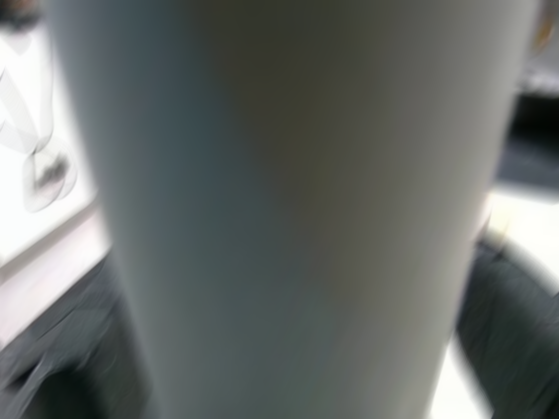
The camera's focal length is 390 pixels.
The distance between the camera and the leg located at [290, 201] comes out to four centimetres.
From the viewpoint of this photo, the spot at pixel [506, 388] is seven centimetres away.
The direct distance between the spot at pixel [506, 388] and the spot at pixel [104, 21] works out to nine centimetres.
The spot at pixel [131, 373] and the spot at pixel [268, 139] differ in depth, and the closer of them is the spot at pixel [268, 139].
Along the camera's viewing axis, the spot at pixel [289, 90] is four centimetres out.
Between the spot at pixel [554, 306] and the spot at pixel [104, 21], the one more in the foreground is the spot at pixel [104, 21].
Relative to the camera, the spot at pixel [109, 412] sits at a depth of six centimetres.
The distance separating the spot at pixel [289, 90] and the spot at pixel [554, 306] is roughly six centimetres.
